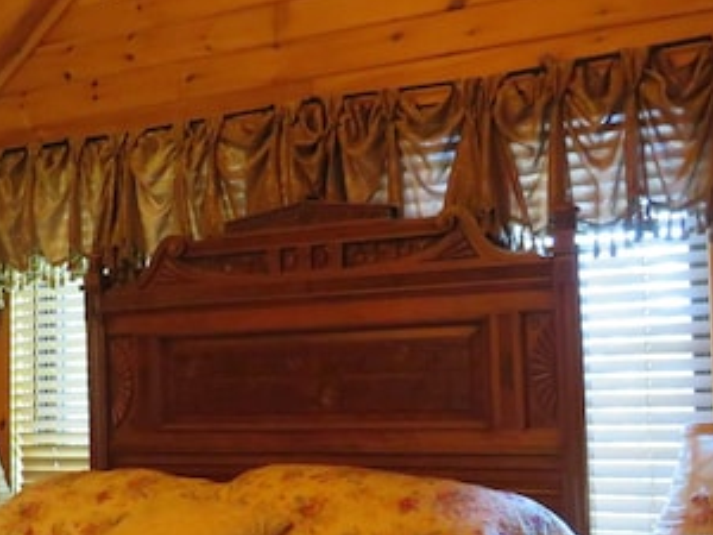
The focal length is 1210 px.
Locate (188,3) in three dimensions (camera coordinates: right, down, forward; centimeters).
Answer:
(-56, -87, 403)

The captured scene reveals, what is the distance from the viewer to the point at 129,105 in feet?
13.5

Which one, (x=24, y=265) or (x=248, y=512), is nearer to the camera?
(x=248, y=512)

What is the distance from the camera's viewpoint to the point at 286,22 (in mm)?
3878

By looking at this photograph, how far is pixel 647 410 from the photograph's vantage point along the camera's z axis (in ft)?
10.8

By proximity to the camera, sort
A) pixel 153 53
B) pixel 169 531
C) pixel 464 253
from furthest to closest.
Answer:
1. pixel 153 53
2. pixel 464 253
3. pixel 169 531

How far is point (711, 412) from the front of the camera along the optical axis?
128 inches

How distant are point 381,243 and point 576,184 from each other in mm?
554

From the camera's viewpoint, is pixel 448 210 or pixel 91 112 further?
pixel 91 112

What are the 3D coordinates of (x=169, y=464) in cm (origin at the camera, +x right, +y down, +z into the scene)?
(-58, 61, 370)

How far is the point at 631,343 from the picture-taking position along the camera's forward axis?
10.9ft

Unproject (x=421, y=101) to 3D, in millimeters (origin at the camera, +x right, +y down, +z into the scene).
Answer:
(186, -485, 3627)

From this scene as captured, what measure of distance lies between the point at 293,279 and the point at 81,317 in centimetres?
101

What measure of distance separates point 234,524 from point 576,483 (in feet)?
3.02

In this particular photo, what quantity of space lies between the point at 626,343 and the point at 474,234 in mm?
497

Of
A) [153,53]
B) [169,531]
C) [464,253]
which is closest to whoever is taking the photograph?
[169,531]

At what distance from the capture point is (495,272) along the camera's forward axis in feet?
11.1

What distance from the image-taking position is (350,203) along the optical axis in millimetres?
3604

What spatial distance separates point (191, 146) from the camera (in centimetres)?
391

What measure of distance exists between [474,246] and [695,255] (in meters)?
0.57

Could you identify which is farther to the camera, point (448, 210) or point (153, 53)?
point (153, 53)

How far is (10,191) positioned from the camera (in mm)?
4211

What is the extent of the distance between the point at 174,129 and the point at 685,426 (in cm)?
183
